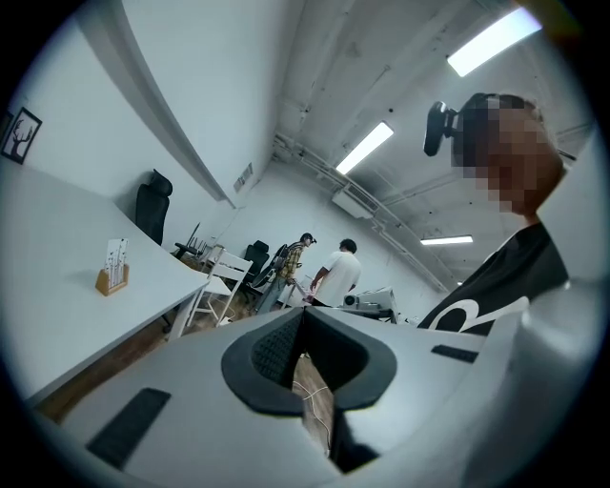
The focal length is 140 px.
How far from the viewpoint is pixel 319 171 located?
111.85 inches

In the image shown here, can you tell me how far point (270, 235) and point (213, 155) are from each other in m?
1.949

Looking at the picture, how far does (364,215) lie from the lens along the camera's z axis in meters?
3.167

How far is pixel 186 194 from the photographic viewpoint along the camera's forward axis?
130.4 centimetres

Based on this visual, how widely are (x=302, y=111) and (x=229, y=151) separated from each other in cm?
110.5

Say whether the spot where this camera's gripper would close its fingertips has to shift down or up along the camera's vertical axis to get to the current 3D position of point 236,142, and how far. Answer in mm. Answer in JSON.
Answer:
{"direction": "up", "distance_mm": 1240}

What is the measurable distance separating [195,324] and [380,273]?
4.134 metres

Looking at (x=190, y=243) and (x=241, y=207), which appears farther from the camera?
(x=241, y=207)

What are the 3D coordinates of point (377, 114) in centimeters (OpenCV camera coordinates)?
(98.0, -167.4, 140.6)

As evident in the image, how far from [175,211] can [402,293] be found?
18.456 feet

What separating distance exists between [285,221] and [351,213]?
1.624m

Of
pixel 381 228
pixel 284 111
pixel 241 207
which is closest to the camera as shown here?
pixel 284 111

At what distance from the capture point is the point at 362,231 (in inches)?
141.30

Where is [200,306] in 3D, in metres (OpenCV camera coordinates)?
(-1.130, 0.716, 1.306)

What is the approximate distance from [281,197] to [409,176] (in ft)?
8.446

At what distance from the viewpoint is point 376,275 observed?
3664mm

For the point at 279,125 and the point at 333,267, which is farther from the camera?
the point at 279,125

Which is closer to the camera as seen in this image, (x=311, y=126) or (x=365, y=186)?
(x=311, y=126)

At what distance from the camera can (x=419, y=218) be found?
2.978 metres

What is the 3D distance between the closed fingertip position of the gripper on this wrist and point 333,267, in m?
1.668

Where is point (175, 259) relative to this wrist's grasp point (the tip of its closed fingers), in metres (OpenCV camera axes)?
(-0.663, 0.041, 0.484)

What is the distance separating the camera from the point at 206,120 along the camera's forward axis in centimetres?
82.3

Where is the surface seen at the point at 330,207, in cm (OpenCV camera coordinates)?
(64.2, -82.4, 338.1)

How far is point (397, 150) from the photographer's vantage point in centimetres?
177.7

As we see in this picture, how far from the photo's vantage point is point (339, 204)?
3276 mm

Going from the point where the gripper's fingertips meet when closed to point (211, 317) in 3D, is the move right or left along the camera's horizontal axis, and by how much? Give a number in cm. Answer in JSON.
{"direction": "left", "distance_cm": 99.3}

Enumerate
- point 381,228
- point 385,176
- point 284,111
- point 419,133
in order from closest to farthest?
point 419,133 < point 284,111 < point 385,176 < point 381,228
